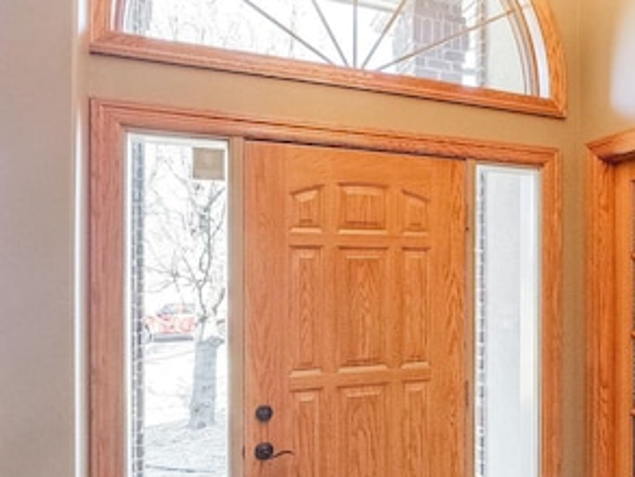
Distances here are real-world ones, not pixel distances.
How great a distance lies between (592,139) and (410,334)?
1230 millimetres

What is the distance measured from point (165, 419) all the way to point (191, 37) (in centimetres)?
171

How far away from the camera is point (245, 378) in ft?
7.27

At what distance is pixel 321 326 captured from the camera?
2.29 meters

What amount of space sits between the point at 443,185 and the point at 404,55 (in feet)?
1.92

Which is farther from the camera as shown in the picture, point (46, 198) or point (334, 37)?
point (334, 37)

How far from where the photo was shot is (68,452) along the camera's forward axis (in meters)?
1.84

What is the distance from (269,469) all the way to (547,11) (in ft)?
7.74

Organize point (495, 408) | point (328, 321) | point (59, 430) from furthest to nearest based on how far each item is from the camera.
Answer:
1. point (495, 408)
2. point (328, 321)
3. point (59, 430)

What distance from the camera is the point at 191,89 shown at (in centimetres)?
224

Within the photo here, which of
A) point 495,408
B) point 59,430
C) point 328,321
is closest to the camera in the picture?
point 59,430

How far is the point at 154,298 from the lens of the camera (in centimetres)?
261

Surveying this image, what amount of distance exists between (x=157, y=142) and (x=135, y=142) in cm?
7

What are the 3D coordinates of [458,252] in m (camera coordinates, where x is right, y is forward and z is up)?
(0.63, 2.40, -0.07)

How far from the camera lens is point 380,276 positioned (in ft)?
7.70

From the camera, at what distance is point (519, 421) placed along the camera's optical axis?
2.72 metres

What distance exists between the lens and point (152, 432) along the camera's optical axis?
2.91m

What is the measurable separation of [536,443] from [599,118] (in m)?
1.54

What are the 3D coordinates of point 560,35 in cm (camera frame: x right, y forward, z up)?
(117, 258, 96)

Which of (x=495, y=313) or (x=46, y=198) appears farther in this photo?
(x=495, y=313)

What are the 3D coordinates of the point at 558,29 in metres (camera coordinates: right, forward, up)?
(1.15, 2.58, 0.99)

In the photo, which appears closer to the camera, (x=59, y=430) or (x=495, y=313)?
(x=59, y=430)

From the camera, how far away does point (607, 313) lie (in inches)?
91.7
